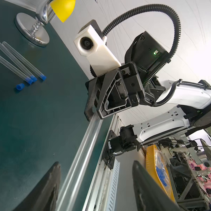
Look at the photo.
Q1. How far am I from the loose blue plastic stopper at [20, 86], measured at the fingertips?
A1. 13.6 inches

